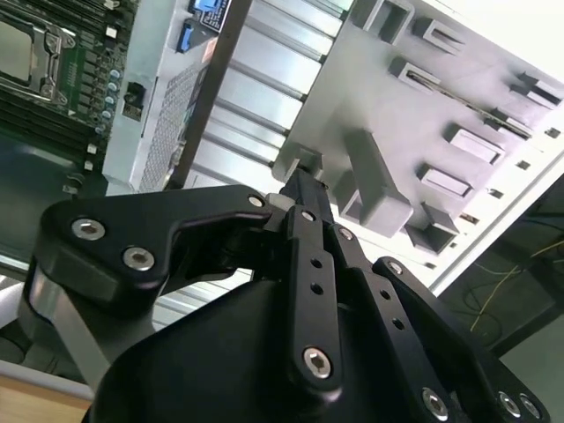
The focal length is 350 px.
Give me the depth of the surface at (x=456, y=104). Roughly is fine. roughly 33 cm
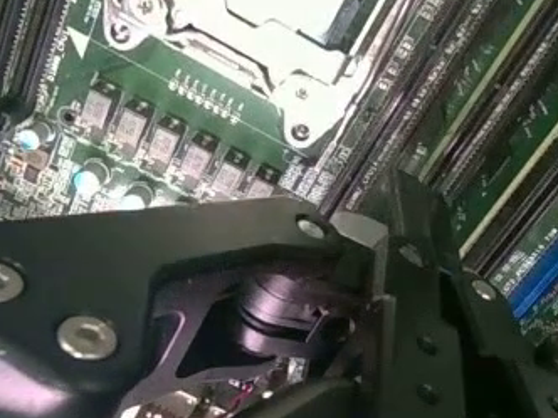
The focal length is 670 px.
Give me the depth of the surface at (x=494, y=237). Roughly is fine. roughly 20 cm
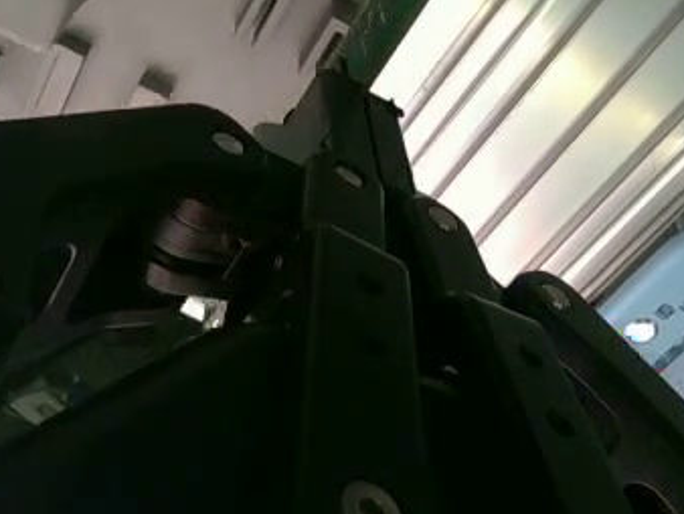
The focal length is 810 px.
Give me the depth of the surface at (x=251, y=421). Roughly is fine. roughly 8 cm
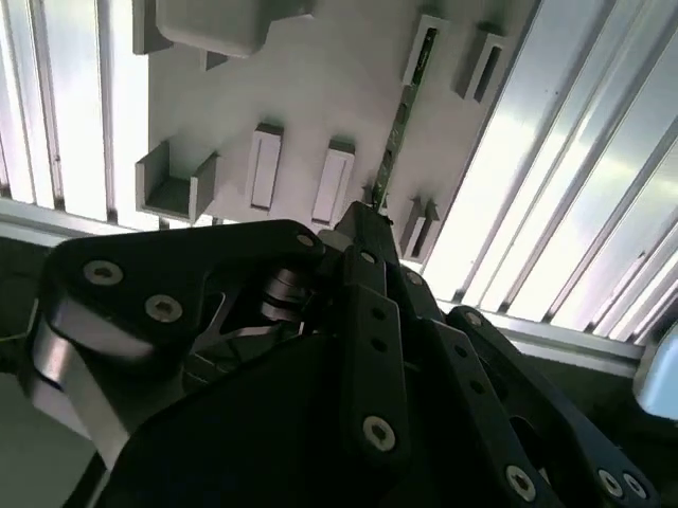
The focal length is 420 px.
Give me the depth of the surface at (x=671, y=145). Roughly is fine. roughly 27 cm
